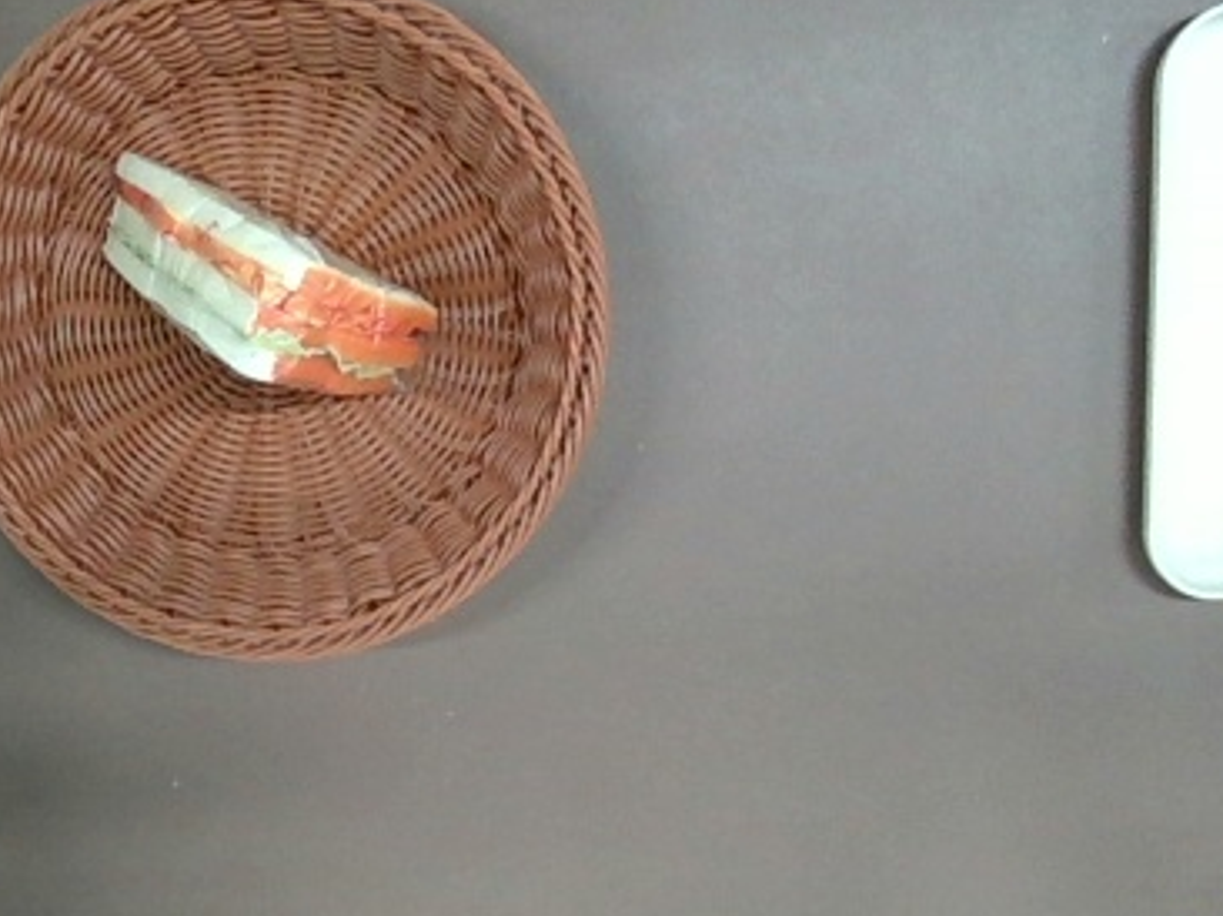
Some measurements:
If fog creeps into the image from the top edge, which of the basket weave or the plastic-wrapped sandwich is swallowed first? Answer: the plastic-wrapped sandwich
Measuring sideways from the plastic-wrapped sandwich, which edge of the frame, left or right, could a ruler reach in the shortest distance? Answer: left
